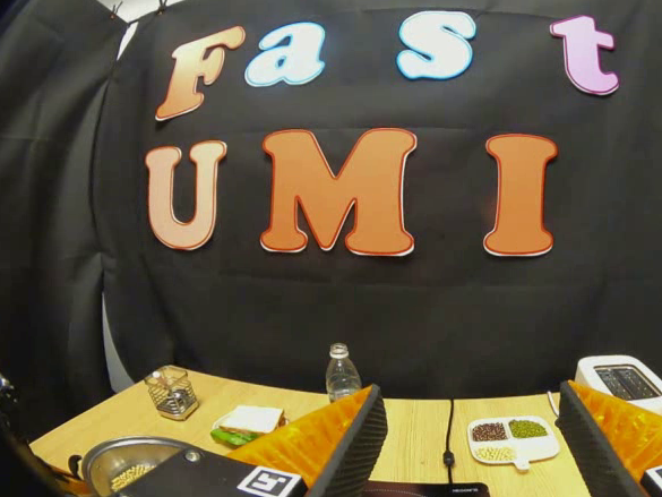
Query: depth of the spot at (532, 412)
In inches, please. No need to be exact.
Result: 24 in
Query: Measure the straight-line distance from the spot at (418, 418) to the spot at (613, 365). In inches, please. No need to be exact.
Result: 15 in
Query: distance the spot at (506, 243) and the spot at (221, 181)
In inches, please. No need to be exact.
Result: 27 in
